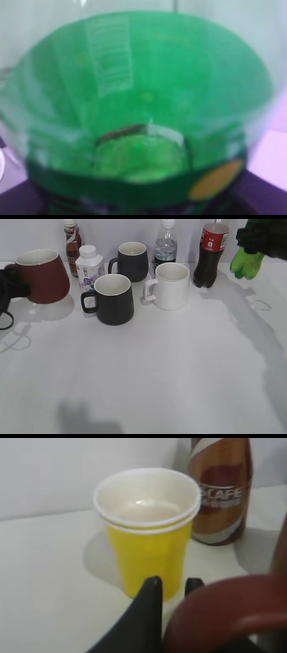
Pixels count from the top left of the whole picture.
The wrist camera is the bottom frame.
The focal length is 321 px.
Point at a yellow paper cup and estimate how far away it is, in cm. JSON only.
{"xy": [147, 533], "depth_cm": 19.6}
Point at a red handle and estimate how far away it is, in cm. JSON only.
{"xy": [244, 607], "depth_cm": 6.9}
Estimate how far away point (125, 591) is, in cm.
25.7
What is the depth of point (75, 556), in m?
0.29
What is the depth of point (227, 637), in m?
0.07
